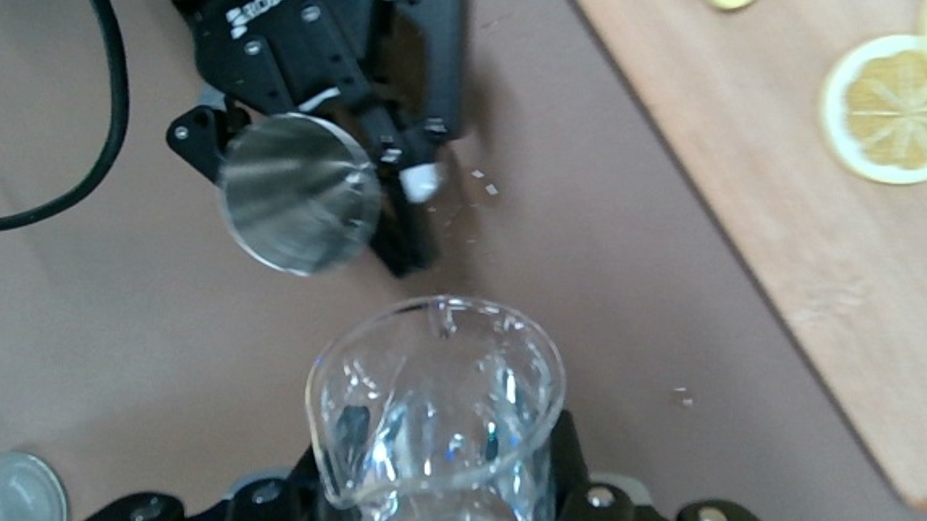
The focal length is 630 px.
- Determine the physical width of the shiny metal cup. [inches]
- I'd say 1.9 inches.
